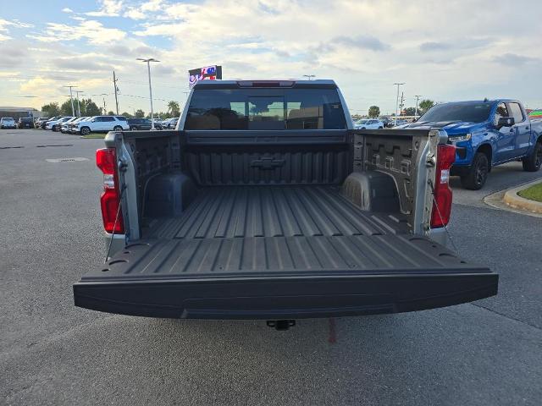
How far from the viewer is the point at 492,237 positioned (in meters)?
5.60

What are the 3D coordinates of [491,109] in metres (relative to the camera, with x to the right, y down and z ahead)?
(5.34, -2.27, 9.23)

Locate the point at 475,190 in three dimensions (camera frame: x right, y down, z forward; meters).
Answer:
(4.88, -0.29, 9.09)

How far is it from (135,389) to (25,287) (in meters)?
2.37

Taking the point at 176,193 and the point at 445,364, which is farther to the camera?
the point at 176,193

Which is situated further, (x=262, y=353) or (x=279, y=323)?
(x=262, y=353)

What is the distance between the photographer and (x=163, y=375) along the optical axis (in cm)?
270

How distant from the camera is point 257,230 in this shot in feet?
10.1

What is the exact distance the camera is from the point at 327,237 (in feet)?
9.38

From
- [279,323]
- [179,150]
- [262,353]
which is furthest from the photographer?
[179,150]

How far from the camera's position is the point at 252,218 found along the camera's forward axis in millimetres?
3424

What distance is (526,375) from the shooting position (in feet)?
8.68

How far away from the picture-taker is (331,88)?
190 inches

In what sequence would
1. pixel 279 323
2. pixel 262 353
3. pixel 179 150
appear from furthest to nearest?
pixel 179 150, pixel 262 353, pixel 279 323

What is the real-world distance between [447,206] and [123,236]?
2402mm

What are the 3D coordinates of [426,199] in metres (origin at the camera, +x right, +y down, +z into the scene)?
(1.17, -0.03, 2.86)

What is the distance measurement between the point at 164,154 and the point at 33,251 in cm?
277

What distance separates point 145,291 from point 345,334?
186 cm

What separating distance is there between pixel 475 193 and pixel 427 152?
7.08 m

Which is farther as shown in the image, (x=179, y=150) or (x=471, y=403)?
(x=179, y=150)

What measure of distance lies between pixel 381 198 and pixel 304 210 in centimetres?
72

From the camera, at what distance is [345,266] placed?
2234 mm

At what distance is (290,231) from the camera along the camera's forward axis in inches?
120
